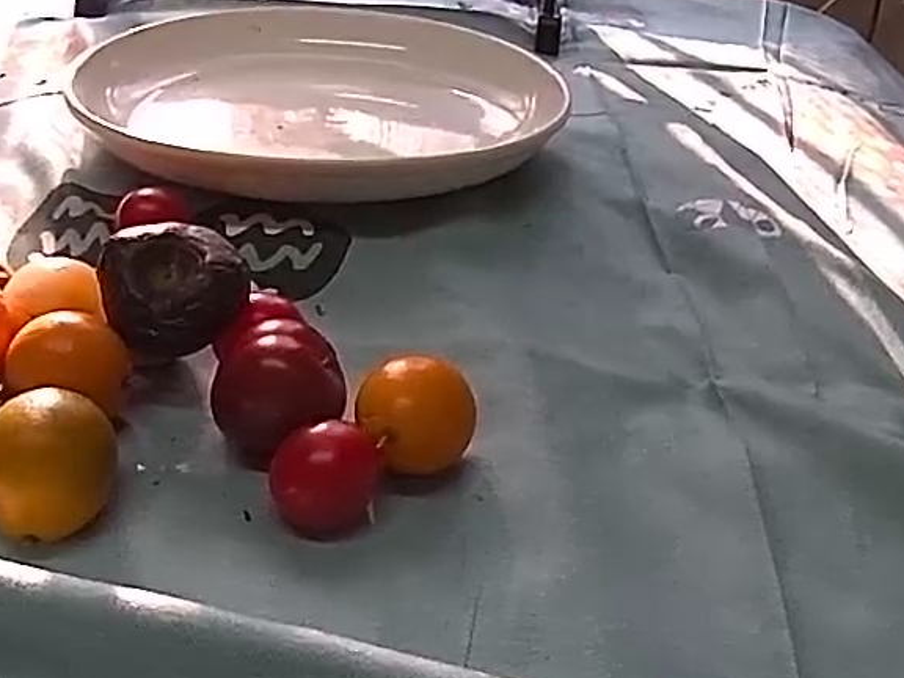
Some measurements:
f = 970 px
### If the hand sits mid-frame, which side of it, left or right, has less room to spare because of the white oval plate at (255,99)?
left

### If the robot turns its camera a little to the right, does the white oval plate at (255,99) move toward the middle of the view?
no

